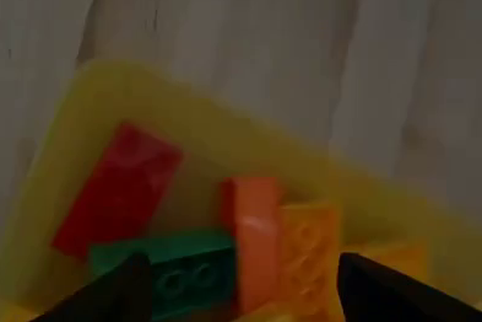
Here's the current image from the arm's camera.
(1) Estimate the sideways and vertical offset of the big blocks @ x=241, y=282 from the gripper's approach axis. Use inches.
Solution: 0.1 inches right / 1.4 inches down.
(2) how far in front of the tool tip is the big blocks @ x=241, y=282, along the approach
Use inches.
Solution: 2.2 inches forward.
